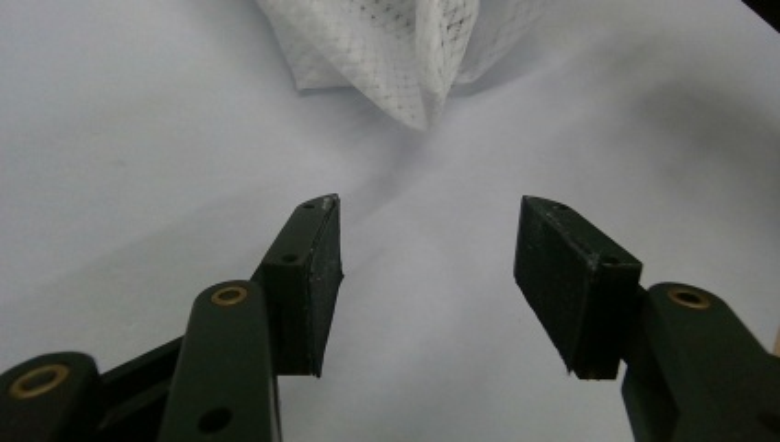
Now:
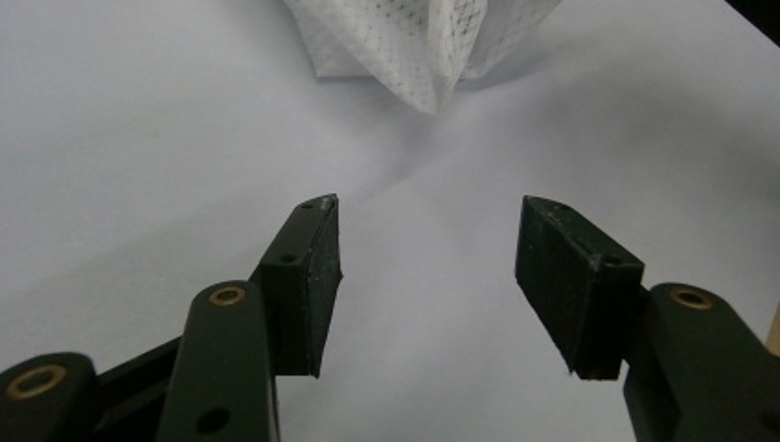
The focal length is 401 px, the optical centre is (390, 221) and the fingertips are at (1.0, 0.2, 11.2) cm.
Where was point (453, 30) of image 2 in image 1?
[442, 39]
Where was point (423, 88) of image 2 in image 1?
[411, 99]
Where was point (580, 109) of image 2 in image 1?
[579, 110]
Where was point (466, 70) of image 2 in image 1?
[458, 75]
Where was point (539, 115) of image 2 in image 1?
[537, 118]
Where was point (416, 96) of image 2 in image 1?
[405, 110]
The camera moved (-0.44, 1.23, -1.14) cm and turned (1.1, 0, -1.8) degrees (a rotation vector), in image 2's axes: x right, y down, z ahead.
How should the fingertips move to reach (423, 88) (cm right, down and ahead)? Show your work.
Same point in image 1: (411, 99)
Lens distortion: small
With the camera's turn undone = (411, 99) rotated by (-1.1, 0, 1.8) degrees = (415, 108)
Disparity in y = 108 - 88 = 20 px
Pixels from centre = 108 - 221 = -113 px
Depth = (focal length · move down - pixels from centre · move ahead) / disparity = (401 · 1.23 - (-113) · (-1.14)) / 20 = (493.23 - 128.82) / 20 = 364.41 / 20 = 18.2 cm
Right of the camera = (x - centre x) · depth / focal length = (423 - 390) · 18.2 / 401 = 1.5 cm
Down from the camera = (y - centre y) · depth / focal length = (88 - 221) · 18.2 / 401 = -6.0 cm
Offset = (right, down, depth) - fingertips = (1.5, -6.0, 18.2) - (1.0, 0.2, 11.2) = (0.5, -6.2, 7.0) cm
Between the fingers? no
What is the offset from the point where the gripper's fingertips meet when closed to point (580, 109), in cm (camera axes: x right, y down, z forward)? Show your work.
Same point in image 1: (579, 110)
Lens distortion: small
With the camera's turn undone = (579, 110) rotated by (-1.1, 0, 1.8) degrees = (581, 124)
Disparity in y = 124 - 109 = 15 px
Pixels from centre = 124 - 221 = -97 px
Depth = (focal length · move down - pixels from centre · move ahead) / disparity = (401 · 1.23 - (-97) · (-1.14)) / 15 = (493.23 - 110.58) / 15 = 382.65 / 15 = 25.5 cm
Right of the camera = (x - centre x) · depth / focal length = (580 - 390) · 25.5 / 401 = 12.1 cm
Down from the camera = (y - centre y) · depth / focal length = (109 - 221) · 25.5 / 401 = -7.1 cm
Offset = (right, down, depth) - fingertips = (12.1, -7.1, 25.5) - (1.0, 0.2, 11.2) = (11.1, -7.3, 14.3) cm
Between the fingers? no
